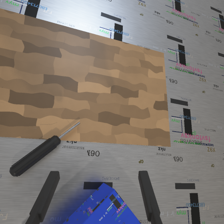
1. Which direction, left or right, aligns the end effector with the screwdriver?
left
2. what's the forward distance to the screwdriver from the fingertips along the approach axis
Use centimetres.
6.6 cm
